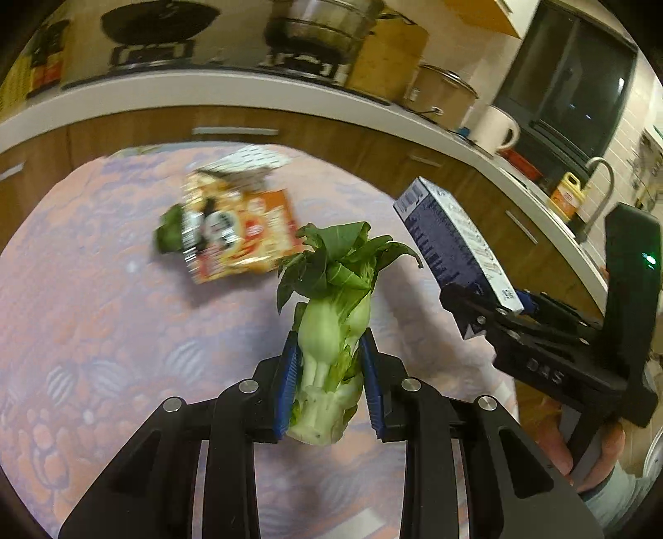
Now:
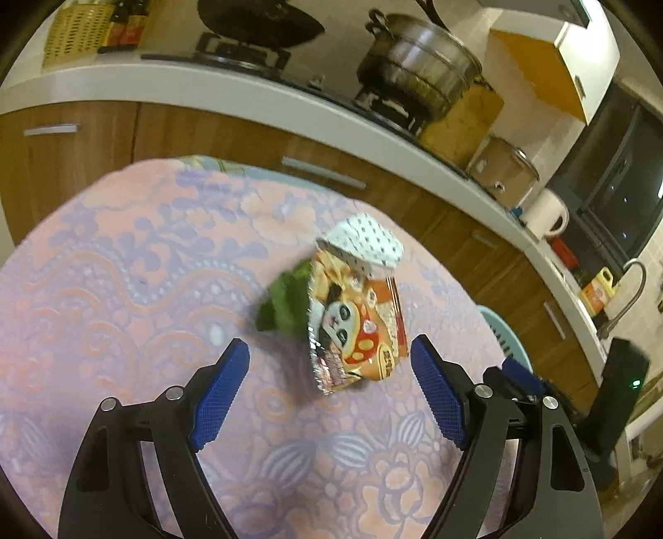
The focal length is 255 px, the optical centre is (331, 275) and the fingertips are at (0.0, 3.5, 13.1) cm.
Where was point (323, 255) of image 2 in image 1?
[193, 178]
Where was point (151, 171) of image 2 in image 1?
[85, 172]
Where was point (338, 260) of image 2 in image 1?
[211, 179]
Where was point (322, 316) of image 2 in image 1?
[201, 226]
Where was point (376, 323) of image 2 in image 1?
[264, 225]
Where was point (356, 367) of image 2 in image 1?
[238, 261]
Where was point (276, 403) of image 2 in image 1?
[177, 306]
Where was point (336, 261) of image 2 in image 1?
[209, 179]
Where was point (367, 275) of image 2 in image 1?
[246, 186]
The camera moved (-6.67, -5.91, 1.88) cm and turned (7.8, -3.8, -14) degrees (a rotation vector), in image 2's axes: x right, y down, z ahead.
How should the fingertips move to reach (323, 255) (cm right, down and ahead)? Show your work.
Match in image 1: (193, 178)
Lens distortion: too large to triangulate
Estimated depth ≈ 15.3 cm
Right of the camera = (x - centre x) · depth / focal length = (323 - 331) · 15.3 / 255 = -0.5 cm
Down from the camera = (y - centre y) · depth / focal length = (255 - 275) · 15.3 / 255 = -1.2 cm
From the fingertips = (right, down, depth) - fingertips = (-0.5, -1.2, 15.3) - (0.0, 3.5, 13.1) = (-0.5, -4.7, 2.2) cm
Would the fingertips close on that exact spot? no
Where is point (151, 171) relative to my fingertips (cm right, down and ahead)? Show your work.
Match in image 1: (85, 172)
Lens distortion: too large to triangulate
Estimated depth ≈ 18.9 cm
Right of the camera ≈ -17.7 cm
Down from the camera ≈ -10.2 cm
From the fingertips = (right, down, depth) - fingertips = (-17.7, -10.2, 18.9) - (0.0, 3.5, 13.1) = (-17.7, -13.7, 5.8) cm
Would the fingertips close on that exact spot? no
